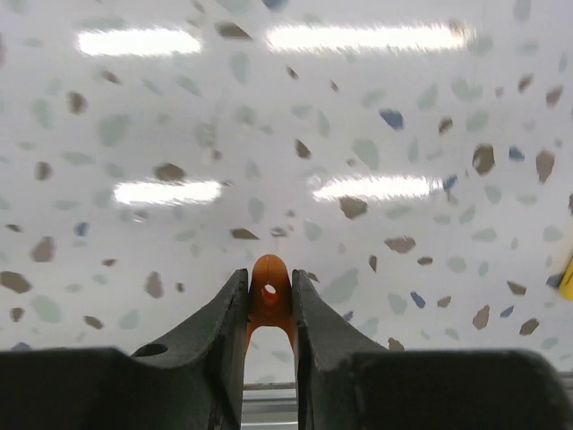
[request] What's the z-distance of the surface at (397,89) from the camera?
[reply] Roughly 7.9 in
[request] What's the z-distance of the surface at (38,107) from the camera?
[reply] Roughly 7.8 in
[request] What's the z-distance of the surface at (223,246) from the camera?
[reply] Roughly 9.1 in
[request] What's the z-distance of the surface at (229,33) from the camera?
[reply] Roughly 7.5 in
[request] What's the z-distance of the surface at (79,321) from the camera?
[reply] Roughly 9.7 in
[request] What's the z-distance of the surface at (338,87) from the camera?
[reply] Roughly 7.9 in
